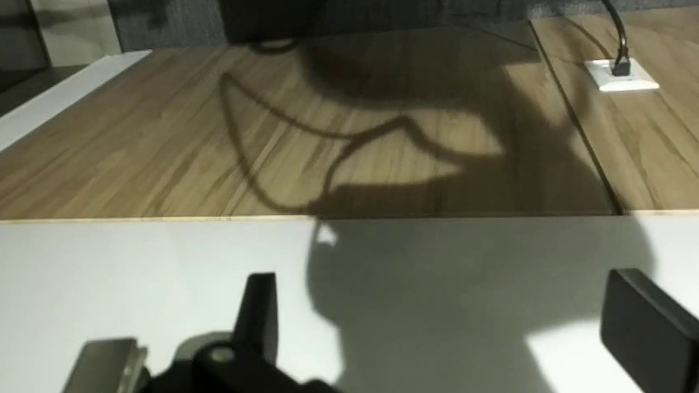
**Question:** Tell me the distance from the viewpoint to the plugged outlet @ <619, 84>. Answer in a sentence.
**Answer:** From where the picture was taken, the plugged outlet @ <619, 84> is about 983 mm away.

**Question:** Estimate depth: the surface at <70, 358>. Answer in a sentence.
**Answer:** Measured from the camera, the surface at <70, 358> is 536 mm away.

**Question:** Can you tell how far the surface at <314, 260> is from the camera? Answer in a sentence.
**Answer:** The surface at <314, 260> has a depth from the camera of 631 mm.

**Question:** does the surface at <692, 168> sit closer to the lens than the surface at <100, 136> does
(Y/N)
**Answer:** Y

**Question:** Depth reading at the surface at <481, 333>? Answer in a sentence.
**Answer:** In this image, the depth of the surface at <481, 333> is roughly 502 mm.

**Question:** Camera-to-surface at <225, 245> range? Answer in a sentence.
**Answer:** From where the picture was taken, the surface at <225, 245> is about 679 mm away.

**Question:** Give me the depth of the surface at <638, 108>. Answer in a sentence.
**Answer:** The surface at <638, 108> is at a depth of 891 mm.

